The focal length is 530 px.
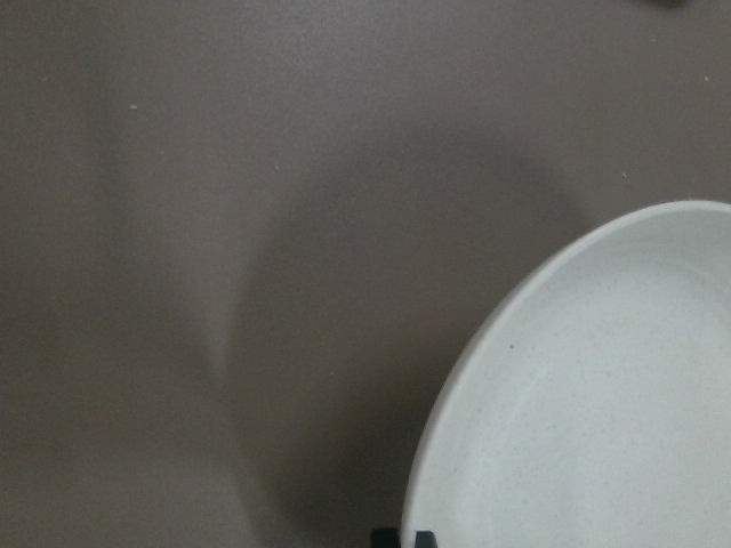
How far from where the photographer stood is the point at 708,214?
0.17 m

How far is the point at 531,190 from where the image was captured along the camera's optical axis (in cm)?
24.1

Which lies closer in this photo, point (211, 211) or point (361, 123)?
point (211, 211)

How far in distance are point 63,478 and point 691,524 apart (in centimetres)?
22.7

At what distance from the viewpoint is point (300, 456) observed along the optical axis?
7.65 inches

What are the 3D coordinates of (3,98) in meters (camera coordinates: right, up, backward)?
(-0.106, 0.052, -0.154)

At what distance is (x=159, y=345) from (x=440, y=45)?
160 millimetres

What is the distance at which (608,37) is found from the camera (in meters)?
0.26

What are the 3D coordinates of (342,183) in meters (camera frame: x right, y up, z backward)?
(-0.009, 0.035, -0.201)

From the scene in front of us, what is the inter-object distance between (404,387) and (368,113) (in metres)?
0.11

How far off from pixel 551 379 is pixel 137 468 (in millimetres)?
141

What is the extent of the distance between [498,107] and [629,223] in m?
0.09

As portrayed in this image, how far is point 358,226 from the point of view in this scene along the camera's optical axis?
0.20 meters

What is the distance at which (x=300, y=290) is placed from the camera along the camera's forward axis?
194mm

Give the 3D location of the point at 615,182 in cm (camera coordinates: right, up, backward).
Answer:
(12.4, 4.7, -26.5)

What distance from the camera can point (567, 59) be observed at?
0.25 m

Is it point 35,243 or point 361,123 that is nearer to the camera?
point 35,243

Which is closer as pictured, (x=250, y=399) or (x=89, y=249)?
(x=89, y=249)

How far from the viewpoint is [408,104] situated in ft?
0.70

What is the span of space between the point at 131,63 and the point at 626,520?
234mm

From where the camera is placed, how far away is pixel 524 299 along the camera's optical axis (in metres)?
0.17
